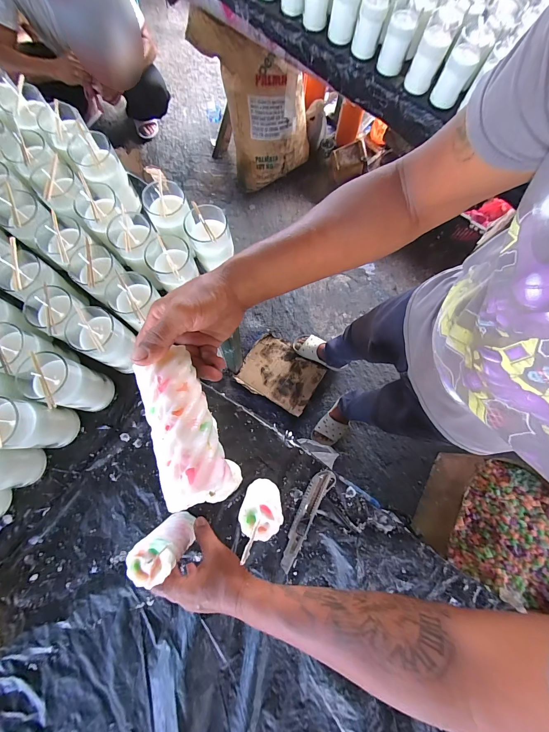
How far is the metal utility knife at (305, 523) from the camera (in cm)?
48.5
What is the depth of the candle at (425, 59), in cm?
73.9
